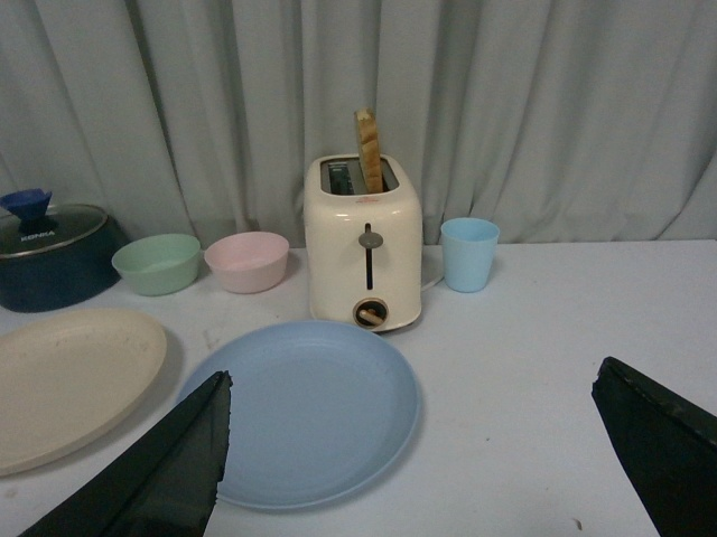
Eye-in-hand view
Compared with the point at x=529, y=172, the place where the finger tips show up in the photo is lower.
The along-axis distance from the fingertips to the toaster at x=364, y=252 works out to 0.341 meters.
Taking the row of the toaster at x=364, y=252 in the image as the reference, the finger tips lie below it.
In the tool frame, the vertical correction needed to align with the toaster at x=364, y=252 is 0.145 meters down.
